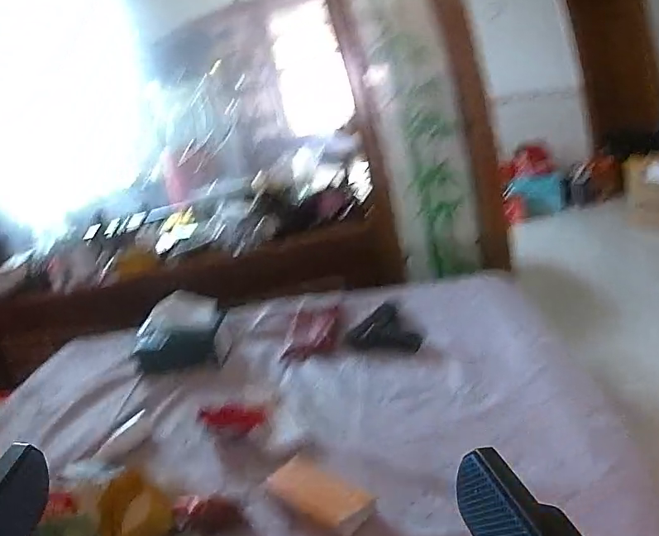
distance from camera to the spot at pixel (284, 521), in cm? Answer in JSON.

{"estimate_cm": 40.8}

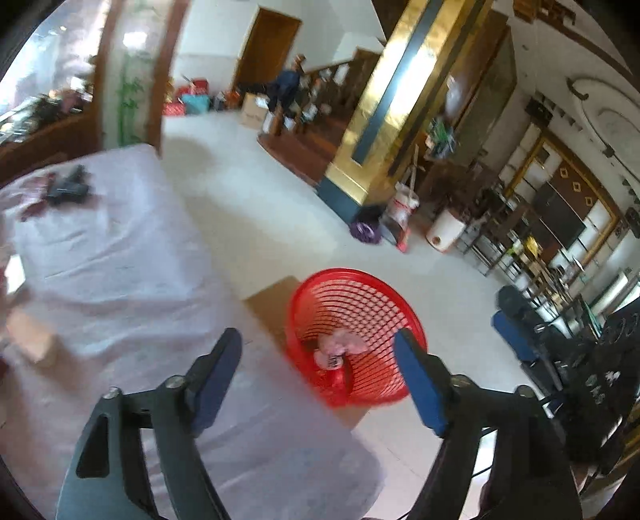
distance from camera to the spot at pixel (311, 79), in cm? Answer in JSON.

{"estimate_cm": 223.1}

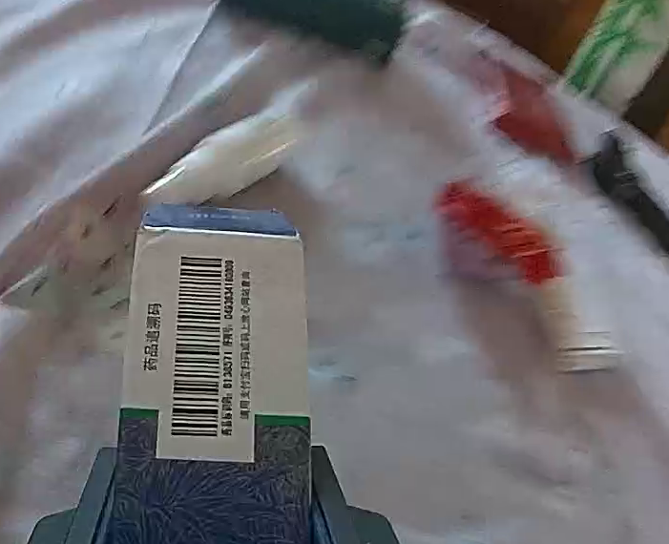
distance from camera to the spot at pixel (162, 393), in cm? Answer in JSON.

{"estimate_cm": 8.7}

